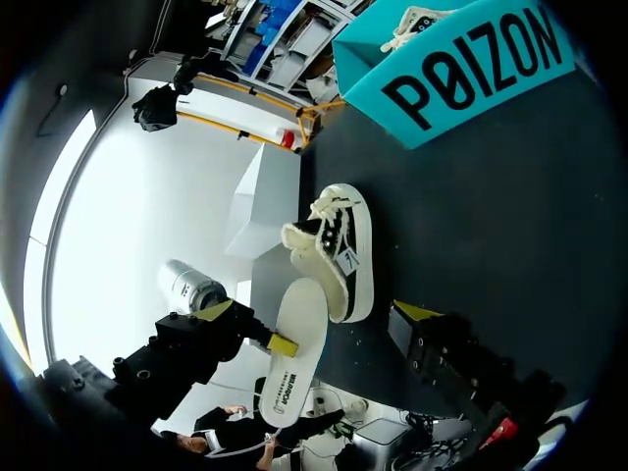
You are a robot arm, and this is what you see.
Given 0.1 metres, is the insole near <301, 312> nearer the camera than that? True or false? -> false
how much behind the shoe near <343, 250> is the point at <202, 176>
Round it. Use a full sentence. -> From the viewpoint, the point at <202, 176> is farther than the shoe near <343, 250> by approximately 1.40 metres.
From where this photo was taken, how far away is the point at <423, 88>? Round it. Use a full sentence. -> The range from the camera to the point at <423, 88> is 0.19 metres.
Find the distance between the point at <423, 88> and the insole near <301, 312>. Round it. Use a full sentence. -> The segment joining the point at <423, 88> and the insole near <301, 312> has a length of 0.35 metres.
Estimate the distance between the camera and the point at <332, 180>. Round it. Use a full sentence. -> From the viewpoint of this photo, the point at <332, 180> is 0.50 metres away.
Which is the more distant of the point at <259, 231> and the point at <190, 164>? Use a full sentence. -> Seen from the camera, of the point at <259, 231> and the point at <190, 164> the further one is the point at <190, 164>.
What distance is the point at <403, 393> from the camera at? Round it. Use a full sentence. -> From the lens, the point at <403, 393> is about 0.21 metres away.
how about the point at <415, 234>, is it farther than 0.4 metres from the camera
True or false? -> false
